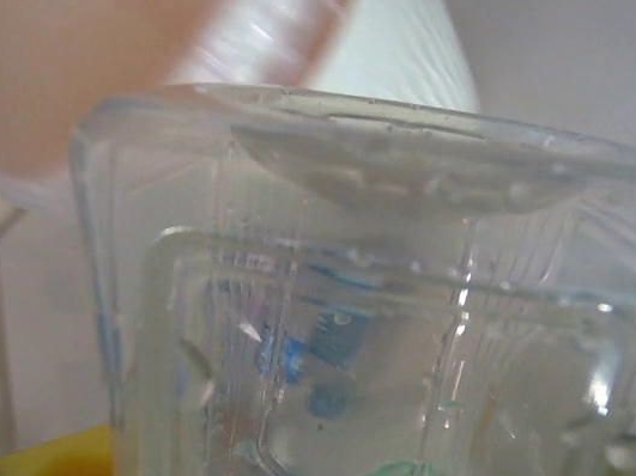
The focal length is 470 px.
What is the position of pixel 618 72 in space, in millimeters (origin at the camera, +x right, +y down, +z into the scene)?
(227, -125, 354)

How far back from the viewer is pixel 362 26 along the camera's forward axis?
20.9 centimetres

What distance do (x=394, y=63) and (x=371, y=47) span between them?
0.03 metres

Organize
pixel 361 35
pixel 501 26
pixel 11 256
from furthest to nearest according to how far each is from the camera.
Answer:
1. pixel 11 256
2. pixel 501 26
3. pixel 361 35

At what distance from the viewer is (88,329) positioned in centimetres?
66.3

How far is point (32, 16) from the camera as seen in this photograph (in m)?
0.32

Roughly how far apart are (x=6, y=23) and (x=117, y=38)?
0.07 metres

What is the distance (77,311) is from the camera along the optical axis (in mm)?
683

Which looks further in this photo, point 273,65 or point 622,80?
point 622,80

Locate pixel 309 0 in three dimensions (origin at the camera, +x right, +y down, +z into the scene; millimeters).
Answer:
(-3, -87, 174)

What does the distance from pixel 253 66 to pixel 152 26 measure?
0.25m

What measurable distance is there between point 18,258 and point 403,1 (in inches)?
31.47

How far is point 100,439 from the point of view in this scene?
72 millimetres

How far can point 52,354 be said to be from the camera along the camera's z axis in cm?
70.2

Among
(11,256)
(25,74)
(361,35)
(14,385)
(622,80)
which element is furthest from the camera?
(11,256)

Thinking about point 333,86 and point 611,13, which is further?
point 611,13

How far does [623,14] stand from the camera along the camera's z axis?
0.36 meters

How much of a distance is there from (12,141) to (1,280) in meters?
0.68

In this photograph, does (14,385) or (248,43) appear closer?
(248,43)

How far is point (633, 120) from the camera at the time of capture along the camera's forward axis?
344 millimetres

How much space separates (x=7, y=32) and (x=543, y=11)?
1.305 ft

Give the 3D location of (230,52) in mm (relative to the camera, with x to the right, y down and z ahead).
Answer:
(-30, -64, 164)

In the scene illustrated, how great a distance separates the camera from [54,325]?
71.1cm
